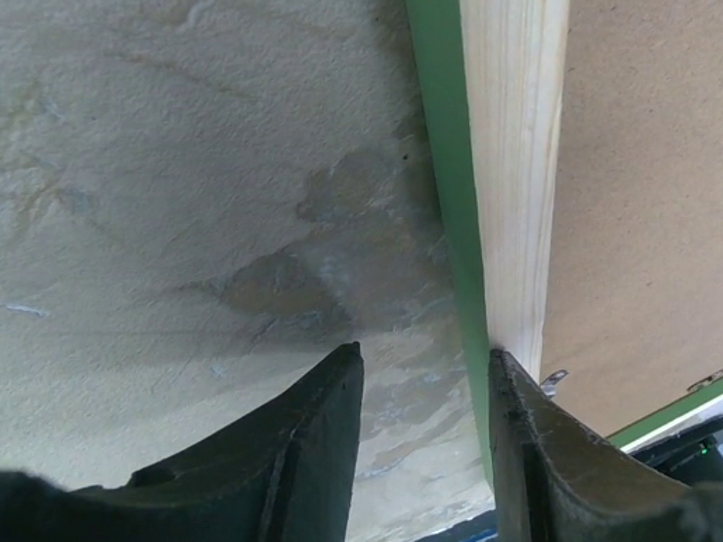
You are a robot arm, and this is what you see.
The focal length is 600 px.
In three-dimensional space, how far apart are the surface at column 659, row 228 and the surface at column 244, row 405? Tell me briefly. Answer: About 0.115 m apart.
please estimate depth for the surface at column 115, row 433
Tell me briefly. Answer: It's 0.148 m away.
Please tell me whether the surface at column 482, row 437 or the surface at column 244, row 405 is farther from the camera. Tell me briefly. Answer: It would be the surface at column 482, row 437.
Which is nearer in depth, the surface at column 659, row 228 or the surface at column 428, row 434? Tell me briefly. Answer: The surface at column 659, row 228, I think.
